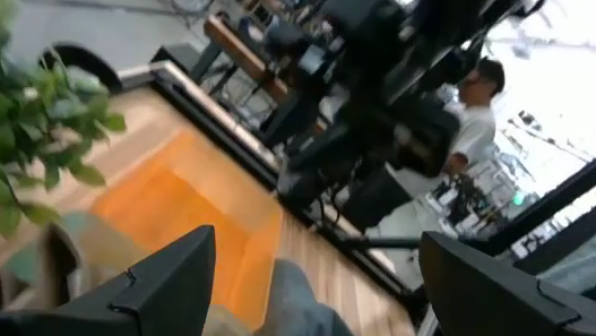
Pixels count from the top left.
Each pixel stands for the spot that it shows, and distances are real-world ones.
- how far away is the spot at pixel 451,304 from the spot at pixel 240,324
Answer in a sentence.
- The actual distance between the spot at pixel 240,324 and the spot at pixel 451,304 is close to 27.4 cm.
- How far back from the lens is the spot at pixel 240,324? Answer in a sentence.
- Judging by eye, the spot at pixel 240,324 is 32.5 cm from the camera.
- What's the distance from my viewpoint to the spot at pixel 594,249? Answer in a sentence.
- The camera depth at the spot at pixel 594,249 is 226.0 cm.
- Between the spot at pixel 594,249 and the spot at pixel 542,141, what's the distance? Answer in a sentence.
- The direct distance between the spot at pixel 594,249 and the spot at pixel 542,141 works out to 237.8 cm.
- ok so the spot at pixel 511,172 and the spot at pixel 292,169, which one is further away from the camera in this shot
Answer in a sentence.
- Of the spot at pixel 511,172 and the spot at pixel 292,169, the one with the larger depth is the spot at pixel 511,172.
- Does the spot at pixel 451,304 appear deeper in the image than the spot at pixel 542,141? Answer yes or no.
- no
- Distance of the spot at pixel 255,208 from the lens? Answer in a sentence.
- The distance from the camera to the spot at pixel 255,208 comes out to 61.8 cm.
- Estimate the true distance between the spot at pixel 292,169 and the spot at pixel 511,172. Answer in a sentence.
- In the real scene, the spot at pixel 292,169 and the spot at pixel 511,172 are separated by 487.3 cm, point to point.
